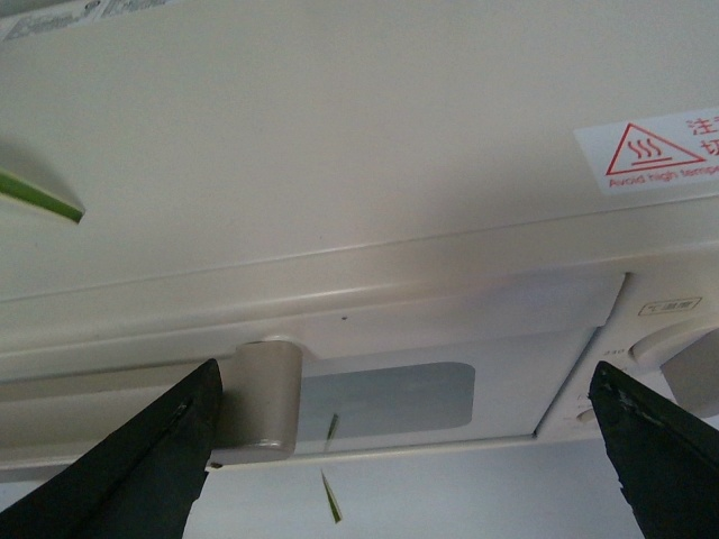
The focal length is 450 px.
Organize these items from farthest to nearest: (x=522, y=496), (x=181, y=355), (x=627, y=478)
(x=522, y=496) > (x=181, y=355) > (x=627, y=478)

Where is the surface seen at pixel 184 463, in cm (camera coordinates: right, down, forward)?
(-3.3, 3.6, 8.4)

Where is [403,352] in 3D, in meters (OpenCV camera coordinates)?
(0.013, 0.022, 0.128)

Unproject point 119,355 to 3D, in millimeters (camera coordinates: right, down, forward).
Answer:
(-58, 20, 108)

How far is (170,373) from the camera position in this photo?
11.2 centimetres

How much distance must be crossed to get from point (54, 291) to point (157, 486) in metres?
0.059

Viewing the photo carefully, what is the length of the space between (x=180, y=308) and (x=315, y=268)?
0.031 m

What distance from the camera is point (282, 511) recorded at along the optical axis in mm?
257

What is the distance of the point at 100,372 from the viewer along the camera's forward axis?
0.114 meters

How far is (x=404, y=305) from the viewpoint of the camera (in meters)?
0.094

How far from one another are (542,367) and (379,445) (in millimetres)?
110

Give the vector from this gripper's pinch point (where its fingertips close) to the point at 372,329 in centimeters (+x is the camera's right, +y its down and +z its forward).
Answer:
(-0.5, -1.0, 0.4)

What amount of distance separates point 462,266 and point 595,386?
0.141 ft

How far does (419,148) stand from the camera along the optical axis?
4.15 inches

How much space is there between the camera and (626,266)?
8.9 cm

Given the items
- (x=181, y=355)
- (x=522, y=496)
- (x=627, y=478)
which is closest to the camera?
(x=627, y=478)

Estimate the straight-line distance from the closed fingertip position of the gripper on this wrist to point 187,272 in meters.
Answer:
0.053

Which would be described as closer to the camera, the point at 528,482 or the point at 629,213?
the point at 629,213

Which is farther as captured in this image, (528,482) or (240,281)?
(528,482)

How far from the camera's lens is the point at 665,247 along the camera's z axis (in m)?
0.088

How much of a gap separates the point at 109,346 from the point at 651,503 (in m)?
0.118

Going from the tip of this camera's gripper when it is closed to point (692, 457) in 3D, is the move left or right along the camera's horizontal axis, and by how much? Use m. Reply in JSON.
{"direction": "right", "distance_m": 0.047}

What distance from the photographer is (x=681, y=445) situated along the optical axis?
75 millimetres

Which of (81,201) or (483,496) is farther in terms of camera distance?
(483,496)

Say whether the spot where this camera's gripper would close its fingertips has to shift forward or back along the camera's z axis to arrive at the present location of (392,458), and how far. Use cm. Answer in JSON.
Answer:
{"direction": "forward", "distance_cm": 15.9}

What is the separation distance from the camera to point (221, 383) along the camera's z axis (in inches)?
4.12
